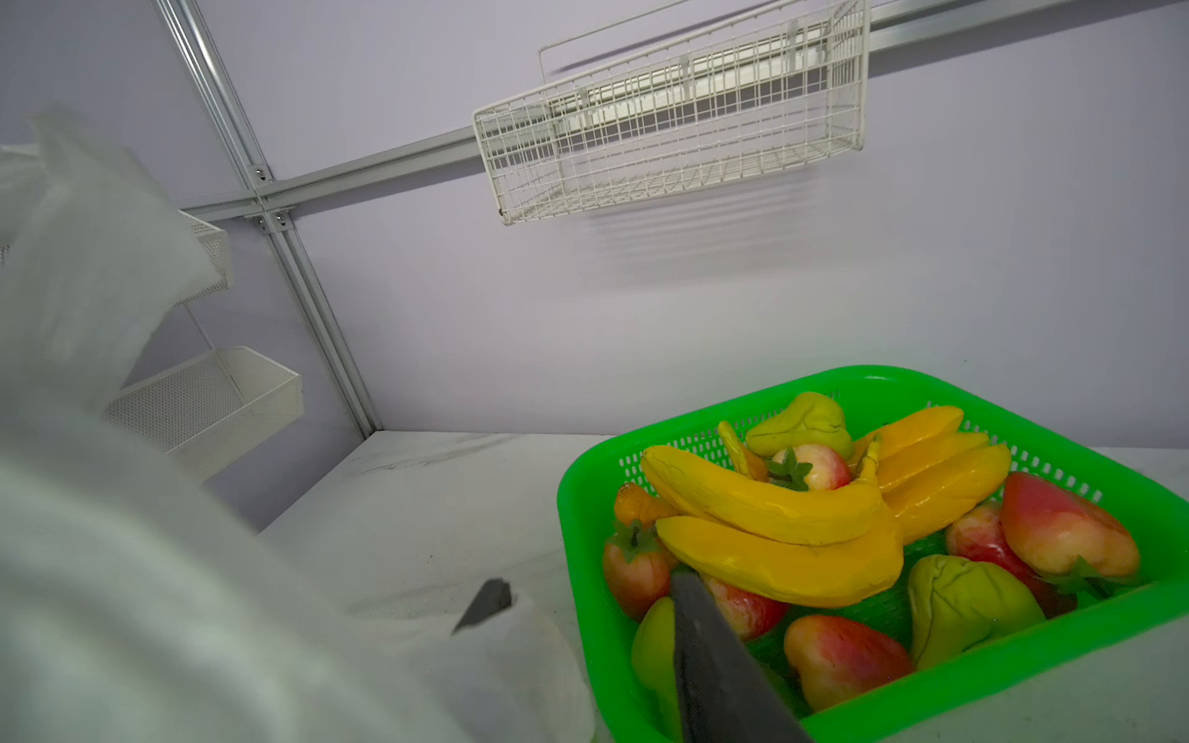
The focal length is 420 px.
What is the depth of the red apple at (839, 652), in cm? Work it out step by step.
Actual span ≈ 6.2 cm
Opposite edges: (795, 671), (883, 634)
Span in pixels = √((883 - 795)² + (671 - 634)²) = 95 px
Depth = focal length × actual span / span in pixels = 420 × 6.2 / 95 = 27.4 cm
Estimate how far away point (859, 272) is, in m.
0.436
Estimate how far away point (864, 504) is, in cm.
30.3
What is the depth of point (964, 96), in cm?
35.3
